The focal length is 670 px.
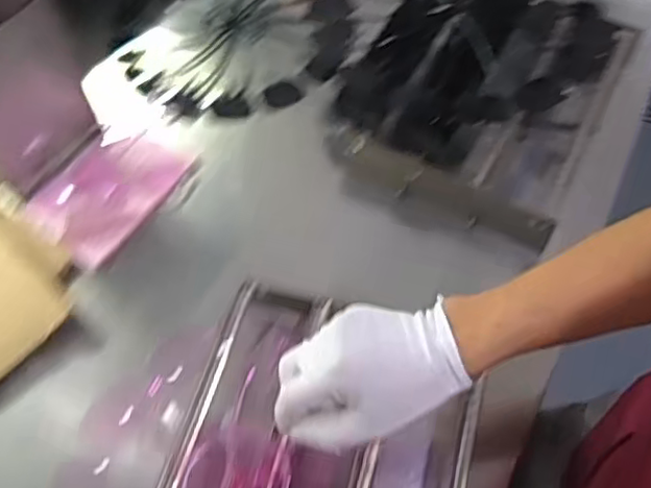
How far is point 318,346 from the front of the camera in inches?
18.20

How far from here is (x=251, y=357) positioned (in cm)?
63.8

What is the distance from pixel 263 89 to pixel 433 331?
48.6 cm

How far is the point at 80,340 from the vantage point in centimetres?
70.5

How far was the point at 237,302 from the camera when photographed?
0.634 m

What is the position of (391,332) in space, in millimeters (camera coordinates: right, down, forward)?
(46, 62, 467)

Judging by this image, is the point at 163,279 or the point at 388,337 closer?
the point at 388,337

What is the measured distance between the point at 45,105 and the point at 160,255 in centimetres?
24.7

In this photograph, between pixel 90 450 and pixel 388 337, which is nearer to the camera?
pixel 388 337

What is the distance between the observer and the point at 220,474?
0.506 meters

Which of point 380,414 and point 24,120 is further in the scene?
point 24,120

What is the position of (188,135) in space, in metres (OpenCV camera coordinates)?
(-0.168, -0.134, 0.817)

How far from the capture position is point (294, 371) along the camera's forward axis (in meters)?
0.470

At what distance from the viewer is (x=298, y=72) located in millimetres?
852

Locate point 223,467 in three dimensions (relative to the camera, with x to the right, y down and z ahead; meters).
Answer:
(-0.078, 0.171, 0.508)

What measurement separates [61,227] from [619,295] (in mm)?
587

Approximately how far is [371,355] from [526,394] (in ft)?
1.554

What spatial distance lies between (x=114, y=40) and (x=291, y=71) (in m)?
0.254

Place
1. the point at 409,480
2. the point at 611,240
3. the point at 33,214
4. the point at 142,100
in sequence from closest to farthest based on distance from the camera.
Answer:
1. the point at 611,240
2. the point at 409,480
3. the point at 33,214
4. the point at 142,100

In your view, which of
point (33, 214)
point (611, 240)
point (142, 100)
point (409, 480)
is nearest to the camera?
point (611, 240)

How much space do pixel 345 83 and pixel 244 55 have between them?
224 mm

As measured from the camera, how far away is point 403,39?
74.4cm

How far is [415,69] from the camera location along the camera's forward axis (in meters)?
0.714
